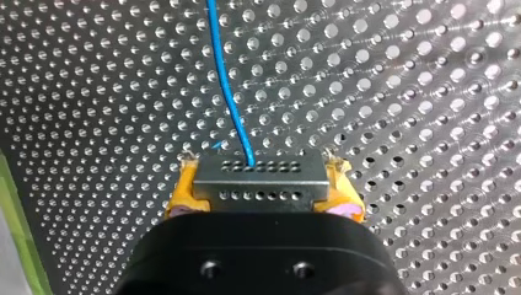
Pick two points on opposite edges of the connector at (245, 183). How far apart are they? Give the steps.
Real span ≈ 4.4 cm
Edge pixels: (192, 187), (327, 178)
Span in the image = sqrt((327 - 192)^2 + (187 - 178)^2) = 135 px
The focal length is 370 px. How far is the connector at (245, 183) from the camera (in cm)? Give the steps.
Distance from the camera = focal length * real span / span in the image = 370 * 4.4 / 135 = 12.1 cm
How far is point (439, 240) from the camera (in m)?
0.289
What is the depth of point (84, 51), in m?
0.342
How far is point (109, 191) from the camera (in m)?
0.396
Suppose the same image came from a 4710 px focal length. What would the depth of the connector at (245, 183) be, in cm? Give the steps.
Distance from the camera = focal length * real span / span in the image = 4710 * 4.4 / 135 = 153.5 cm
